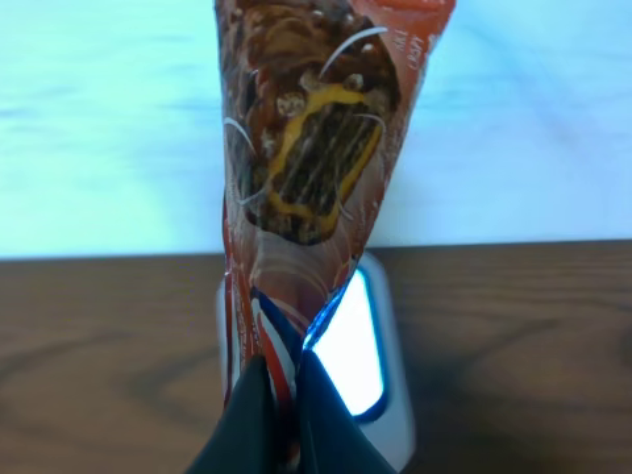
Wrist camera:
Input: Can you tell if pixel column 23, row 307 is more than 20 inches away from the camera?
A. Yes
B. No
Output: B
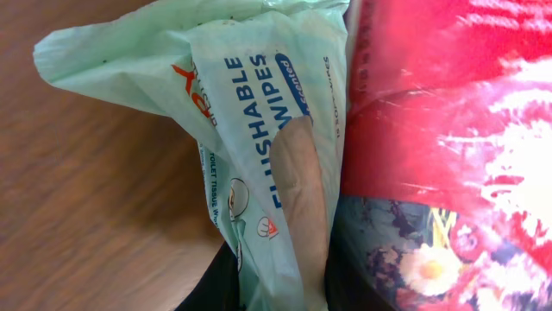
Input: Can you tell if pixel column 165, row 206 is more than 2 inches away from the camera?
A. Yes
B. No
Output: A
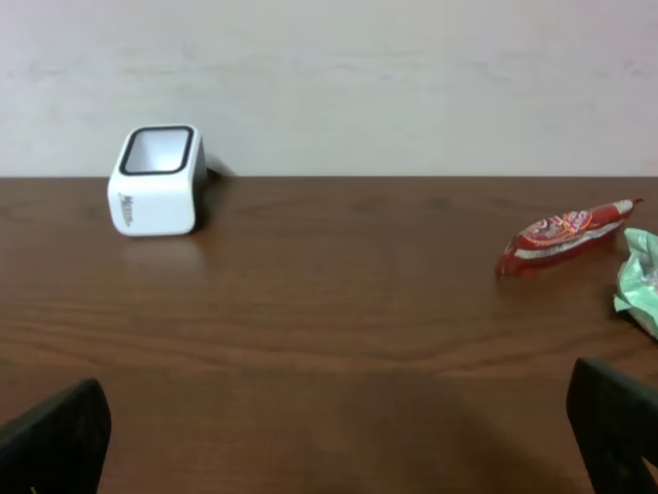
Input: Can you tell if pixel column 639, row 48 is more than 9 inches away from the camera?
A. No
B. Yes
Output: B
